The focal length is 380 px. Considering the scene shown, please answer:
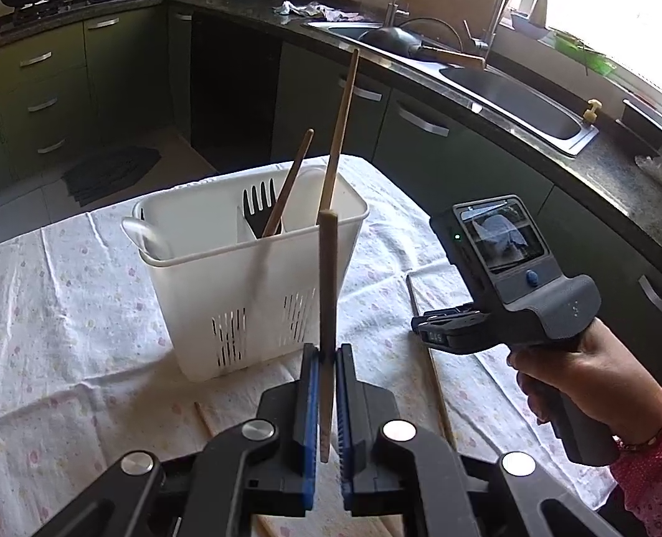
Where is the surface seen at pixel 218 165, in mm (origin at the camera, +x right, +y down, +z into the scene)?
(-484, -444, 1571)

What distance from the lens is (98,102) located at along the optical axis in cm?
142.2

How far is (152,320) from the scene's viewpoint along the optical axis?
0.339 meters

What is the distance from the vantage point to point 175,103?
1.640m

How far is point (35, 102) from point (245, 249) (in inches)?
67.55

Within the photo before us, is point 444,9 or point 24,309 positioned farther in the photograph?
point 444,9

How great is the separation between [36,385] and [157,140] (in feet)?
5.999

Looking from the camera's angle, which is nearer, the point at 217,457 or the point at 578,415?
the point at 217,457

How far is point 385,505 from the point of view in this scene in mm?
68

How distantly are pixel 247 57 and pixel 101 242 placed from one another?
0.953 m

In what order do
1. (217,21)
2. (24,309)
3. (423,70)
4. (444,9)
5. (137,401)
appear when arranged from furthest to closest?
1. (217,21)
2. (444,9)
3. (423,70)
4. (24,309)
5. (137,401)

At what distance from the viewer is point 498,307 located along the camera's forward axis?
9.42 inches

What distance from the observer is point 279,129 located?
3.747 ft

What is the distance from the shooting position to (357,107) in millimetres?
868

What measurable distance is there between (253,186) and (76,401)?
0.787 ft

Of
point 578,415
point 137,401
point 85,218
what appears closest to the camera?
point 578,415

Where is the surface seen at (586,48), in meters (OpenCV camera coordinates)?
(0.763, -0.648, 0.811)

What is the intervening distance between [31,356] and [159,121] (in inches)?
70.70

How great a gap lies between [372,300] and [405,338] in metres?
0.053

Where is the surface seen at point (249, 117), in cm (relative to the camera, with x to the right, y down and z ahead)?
(-28.2, -52.2, 123.8)

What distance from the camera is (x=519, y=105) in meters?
0.933

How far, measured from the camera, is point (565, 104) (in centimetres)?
90.6
